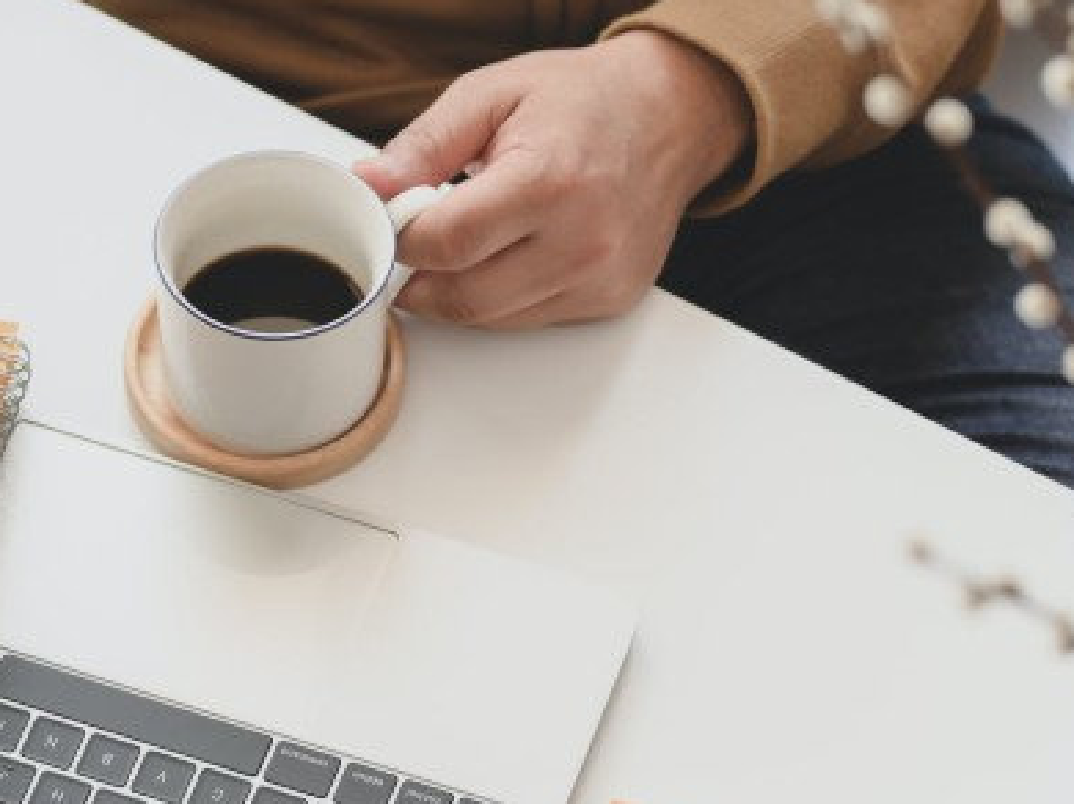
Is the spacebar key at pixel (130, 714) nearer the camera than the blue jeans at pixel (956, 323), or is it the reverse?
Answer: The spacebar key.
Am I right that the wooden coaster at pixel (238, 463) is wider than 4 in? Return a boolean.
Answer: False
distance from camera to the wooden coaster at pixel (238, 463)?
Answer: Around 107.0 cm.
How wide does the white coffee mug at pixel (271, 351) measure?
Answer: Around 7.3 cm.
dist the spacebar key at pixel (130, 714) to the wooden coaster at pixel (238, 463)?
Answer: Around 9.4 cm.
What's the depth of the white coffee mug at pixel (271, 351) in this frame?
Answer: Around 101.2 cm.
